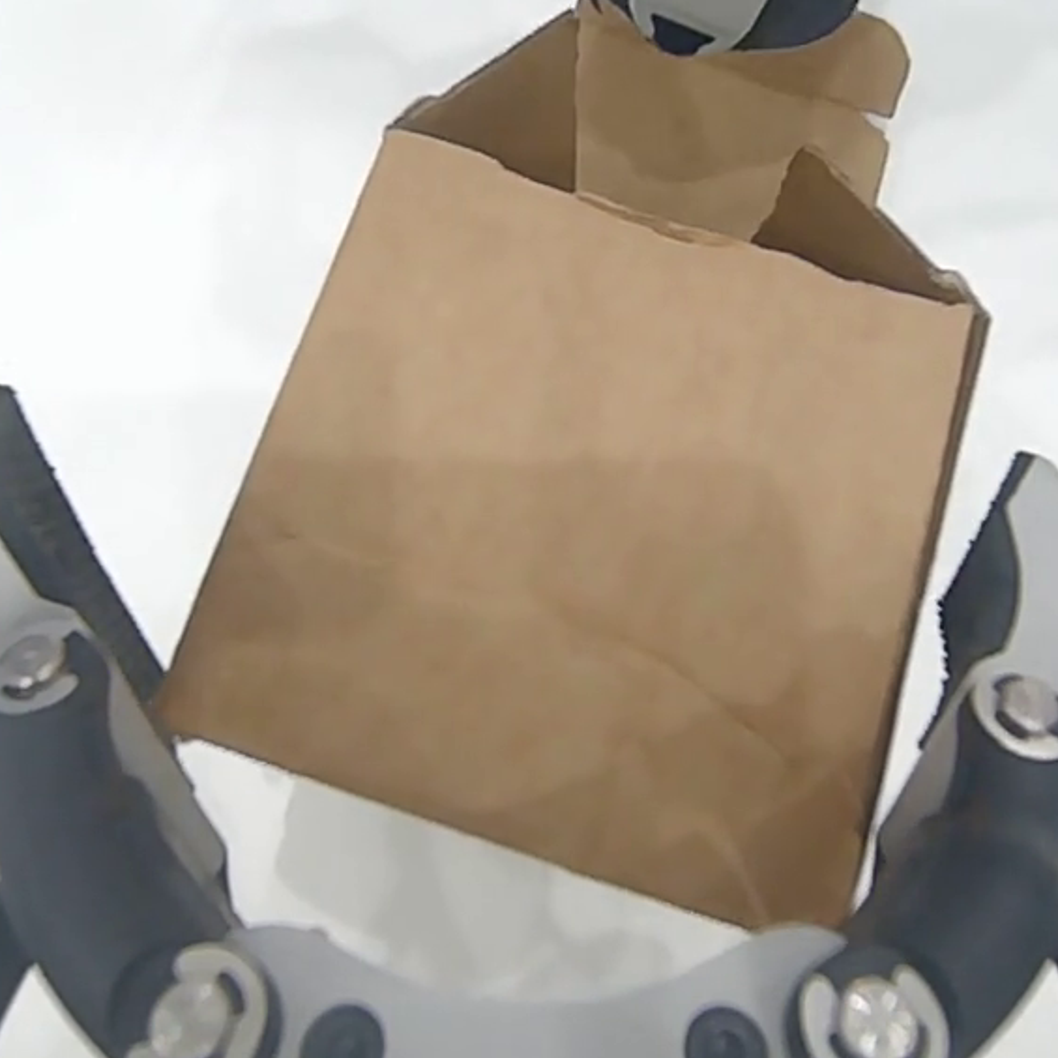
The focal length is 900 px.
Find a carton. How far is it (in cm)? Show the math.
Location: (605, 469)
Endpoints: (297, 349), (928, 570)
Apparent size = sqrt((928 - 297)**2 + (570 - 349)**2) = 669 px
Physical size ~ 8.1 cm
Depth = focal length * physical size / apparent size = 900 * 8.1 / 669 = 10.9 cm
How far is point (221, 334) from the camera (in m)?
0.192
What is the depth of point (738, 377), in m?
0.109
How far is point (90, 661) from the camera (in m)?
0.079
